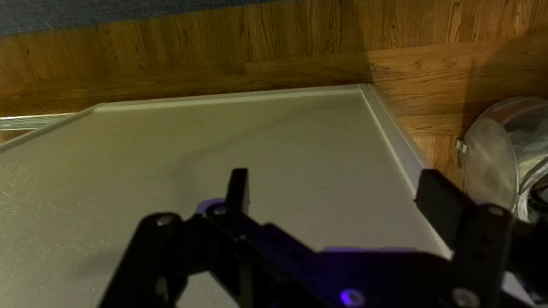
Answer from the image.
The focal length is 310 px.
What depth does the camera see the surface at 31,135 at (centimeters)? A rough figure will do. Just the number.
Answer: 127
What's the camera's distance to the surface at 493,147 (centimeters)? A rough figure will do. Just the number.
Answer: 119
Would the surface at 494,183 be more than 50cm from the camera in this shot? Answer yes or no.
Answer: yes
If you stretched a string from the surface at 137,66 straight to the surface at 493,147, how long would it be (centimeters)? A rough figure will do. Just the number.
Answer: 164
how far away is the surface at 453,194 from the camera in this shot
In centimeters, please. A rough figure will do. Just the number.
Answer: 13
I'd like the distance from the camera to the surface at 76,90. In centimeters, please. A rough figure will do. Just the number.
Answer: 171
